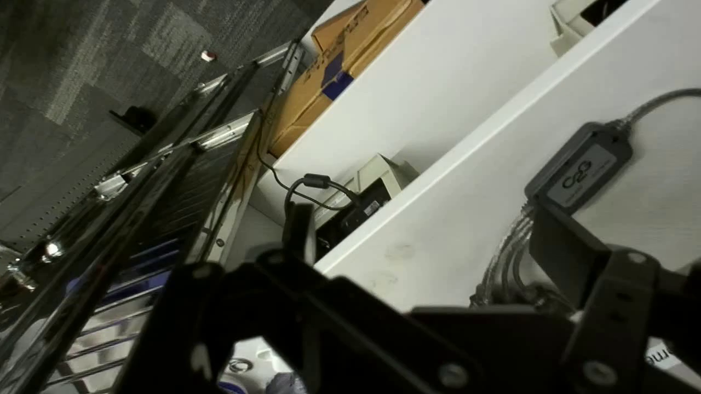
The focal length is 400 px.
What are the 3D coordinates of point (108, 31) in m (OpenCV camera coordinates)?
(-0.921, -0.633, 1.520)

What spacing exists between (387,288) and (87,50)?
1.784 metres

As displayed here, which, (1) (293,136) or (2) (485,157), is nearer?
(2) (485,157)

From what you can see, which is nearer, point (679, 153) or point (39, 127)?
point (679, 153)

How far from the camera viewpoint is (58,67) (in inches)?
62.79

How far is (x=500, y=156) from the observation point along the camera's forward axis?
0.215 meters

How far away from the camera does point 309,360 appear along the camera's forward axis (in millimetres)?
100

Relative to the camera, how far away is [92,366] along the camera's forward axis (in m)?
0.359

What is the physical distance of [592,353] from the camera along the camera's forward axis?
72mm

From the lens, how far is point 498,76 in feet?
1.735

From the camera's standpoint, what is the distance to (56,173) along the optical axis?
117.3 centimetres

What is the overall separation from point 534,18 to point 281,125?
42.5 cm

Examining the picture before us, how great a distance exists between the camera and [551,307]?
26.2cm

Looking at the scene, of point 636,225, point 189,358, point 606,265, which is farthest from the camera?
point 636,225

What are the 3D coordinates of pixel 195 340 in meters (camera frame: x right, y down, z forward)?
(-0.033, 0.030, 0.084)

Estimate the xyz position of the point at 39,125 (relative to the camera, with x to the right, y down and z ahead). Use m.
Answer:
(-1.347, -0.315, 1.732)

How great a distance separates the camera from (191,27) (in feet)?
4.965

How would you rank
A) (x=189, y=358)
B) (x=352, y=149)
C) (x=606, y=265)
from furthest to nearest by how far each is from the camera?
(x=352, y=149) → (x=606, y=265) → (x=189, y=358)

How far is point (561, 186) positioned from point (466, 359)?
172mm

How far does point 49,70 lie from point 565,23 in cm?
188.4

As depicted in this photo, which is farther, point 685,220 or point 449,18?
point 449,18

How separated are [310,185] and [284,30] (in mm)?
1198

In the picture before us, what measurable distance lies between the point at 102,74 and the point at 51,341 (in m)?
1.552
